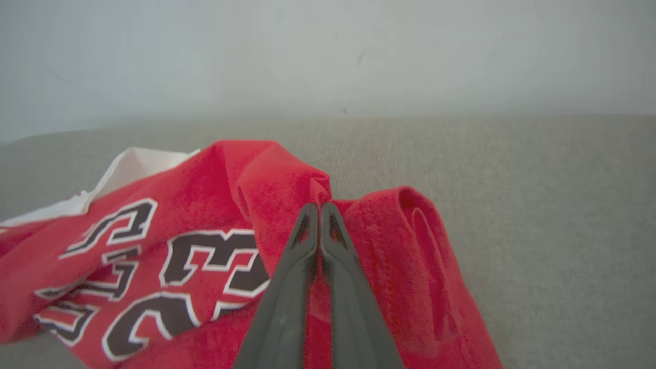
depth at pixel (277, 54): 366 mm
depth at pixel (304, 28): 330 mm
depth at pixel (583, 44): 284 mm
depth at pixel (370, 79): 375 mm
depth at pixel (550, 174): 200 mm
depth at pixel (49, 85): 483 mm
